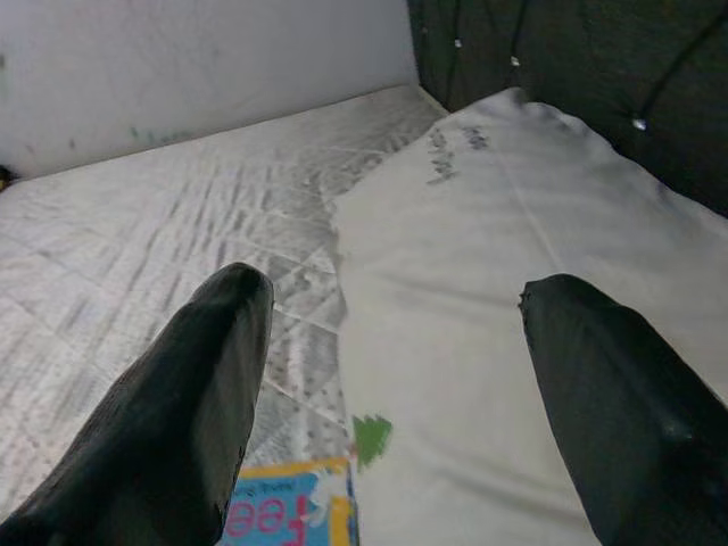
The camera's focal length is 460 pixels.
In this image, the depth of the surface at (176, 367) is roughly 6.4 cm.
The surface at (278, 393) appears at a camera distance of 49.7 cm.
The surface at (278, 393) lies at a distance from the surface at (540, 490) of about 32.3 cm.
